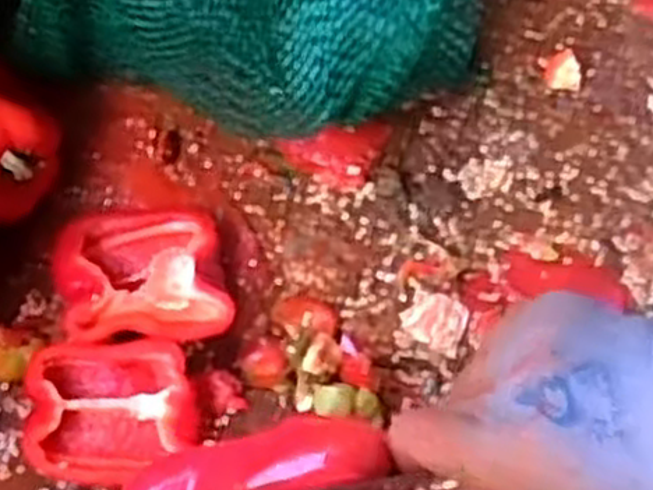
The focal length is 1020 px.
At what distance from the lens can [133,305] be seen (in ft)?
1.760

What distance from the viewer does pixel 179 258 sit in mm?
551

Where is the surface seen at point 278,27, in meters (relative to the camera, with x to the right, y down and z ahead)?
(-0.025, -0.108, 0.527)

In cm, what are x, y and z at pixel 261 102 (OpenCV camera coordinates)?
(-3.5, -7.3, 54.0)

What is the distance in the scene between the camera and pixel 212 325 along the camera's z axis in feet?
1.746

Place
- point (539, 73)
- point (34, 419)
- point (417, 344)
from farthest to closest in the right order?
point (539, 73) → point (417, 344) → point (34, 419)

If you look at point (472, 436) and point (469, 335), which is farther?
point (469, 335)

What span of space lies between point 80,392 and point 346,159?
0.206m

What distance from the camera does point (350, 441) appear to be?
35.2 cm

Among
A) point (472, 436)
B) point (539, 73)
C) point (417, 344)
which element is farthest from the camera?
point (539, 73)

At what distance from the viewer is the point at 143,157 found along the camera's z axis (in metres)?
0.595

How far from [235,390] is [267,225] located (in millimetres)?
107

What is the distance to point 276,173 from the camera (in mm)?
605

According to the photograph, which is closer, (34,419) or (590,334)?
(590,334)

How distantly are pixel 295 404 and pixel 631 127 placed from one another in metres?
0.264

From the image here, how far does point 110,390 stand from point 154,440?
3.5 centimetres

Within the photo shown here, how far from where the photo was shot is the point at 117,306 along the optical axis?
1.753ft

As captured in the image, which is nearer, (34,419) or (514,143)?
(34,419)

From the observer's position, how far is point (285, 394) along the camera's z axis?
54.5 centimetres

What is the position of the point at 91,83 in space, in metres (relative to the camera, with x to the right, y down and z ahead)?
(-0.139, -0.095, 0.600)

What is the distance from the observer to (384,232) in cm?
60.1

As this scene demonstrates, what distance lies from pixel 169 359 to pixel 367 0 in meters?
0.205

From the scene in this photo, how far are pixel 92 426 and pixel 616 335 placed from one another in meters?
0.273
